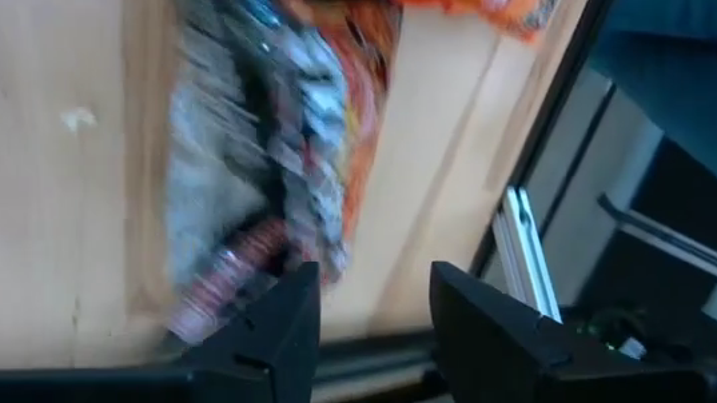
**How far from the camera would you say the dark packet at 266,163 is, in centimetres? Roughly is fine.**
17

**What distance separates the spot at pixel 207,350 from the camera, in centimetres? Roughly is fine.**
6

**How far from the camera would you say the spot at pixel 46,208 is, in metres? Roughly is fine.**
0.15

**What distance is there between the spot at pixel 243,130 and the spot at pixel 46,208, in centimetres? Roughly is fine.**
8

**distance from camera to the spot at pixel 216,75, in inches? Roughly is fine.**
6

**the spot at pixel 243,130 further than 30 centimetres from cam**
No.

